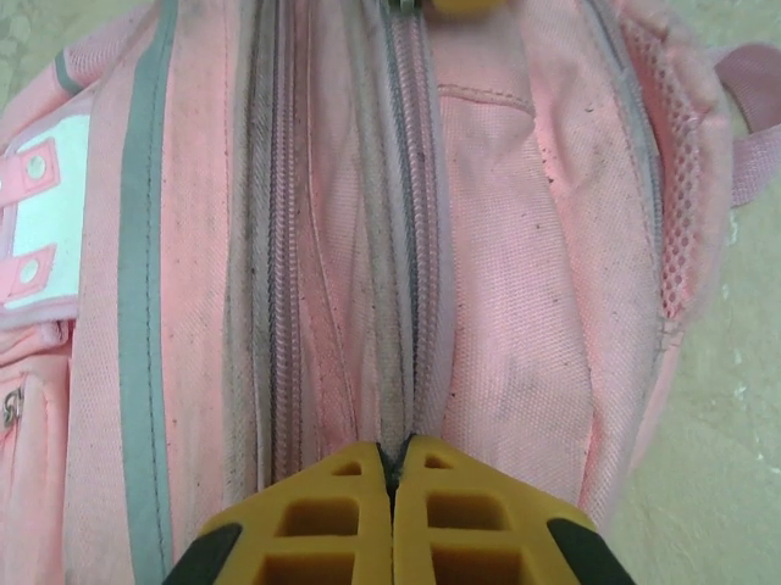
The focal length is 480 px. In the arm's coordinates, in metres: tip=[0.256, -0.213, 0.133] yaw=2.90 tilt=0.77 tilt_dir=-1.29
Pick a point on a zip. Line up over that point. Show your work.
Zip: pixel (414, 305)
Where the gripper would land: (450, 450)
Offset right in the picture ≈ -0.005 m
Offset up in the picture ≈ 0.036 m
Picture right, in the arm's axes = (cos(yaw), sin(yaw)) = (cos(2.90), sin(2.90)) = (-0.971, 0.239)
Picture up, in the arm's axes = (-sin(yaw), cos(yaw)) = (-0.239, -0.971)
Move = offset right · picture right + offset up · picture up = -0.005 · (-0.971, 0.239) + 0.036 · (-0.239, -0.971) = (-0.004, -0.036) m
Target = tip + move = (0.256, -0.213) + (-0.004, -0.036) = (0.252, -0.249) m
Distance to move = √((-0.004)² + (-0.036)²) = 0.036 m
Already lined up (within 0.02 m)? 0.036 ≥ 0.02, so no
